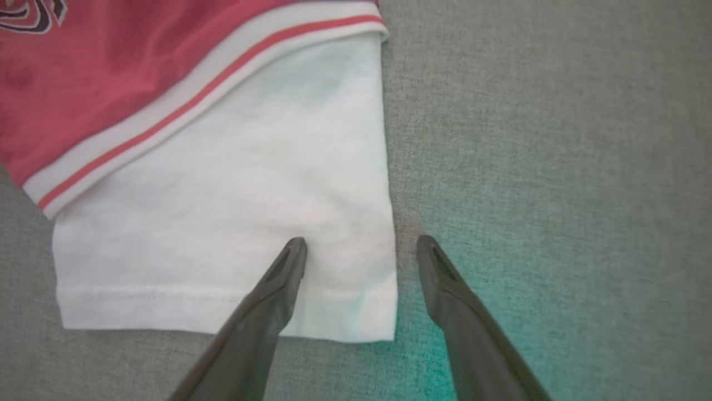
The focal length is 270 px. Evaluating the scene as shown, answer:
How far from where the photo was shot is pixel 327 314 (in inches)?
4.02

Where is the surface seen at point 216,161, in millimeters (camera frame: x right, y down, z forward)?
(-57, -25, 111)

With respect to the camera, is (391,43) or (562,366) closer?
(562,366)

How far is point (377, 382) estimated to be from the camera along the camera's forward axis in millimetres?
100

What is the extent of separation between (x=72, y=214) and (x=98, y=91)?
2.21 inches

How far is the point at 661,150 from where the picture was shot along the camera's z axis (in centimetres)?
10.6

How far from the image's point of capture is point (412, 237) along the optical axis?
4.17 inches

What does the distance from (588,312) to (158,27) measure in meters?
0.20

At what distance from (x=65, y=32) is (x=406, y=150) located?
17.3 cm

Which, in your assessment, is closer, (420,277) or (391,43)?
(420,277)

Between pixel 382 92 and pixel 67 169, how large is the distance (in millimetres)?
132

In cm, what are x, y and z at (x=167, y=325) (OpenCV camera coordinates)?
(-7.5, 4.1, 10.6)

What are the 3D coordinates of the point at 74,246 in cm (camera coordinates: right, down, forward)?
(-11.6, 1.0, 10.8)

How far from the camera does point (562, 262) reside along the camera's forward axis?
0.10m

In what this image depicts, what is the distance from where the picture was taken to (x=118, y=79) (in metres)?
0.12

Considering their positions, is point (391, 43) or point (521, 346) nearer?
point (521, 346)

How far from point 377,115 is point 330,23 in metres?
0.04

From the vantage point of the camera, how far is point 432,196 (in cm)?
10.8

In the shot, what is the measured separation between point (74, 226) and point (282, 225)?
0.09 metres

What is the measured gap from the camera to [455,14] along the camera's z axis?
0.400 ft

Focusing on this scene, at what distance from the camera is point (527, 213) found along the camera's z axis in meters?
0.10
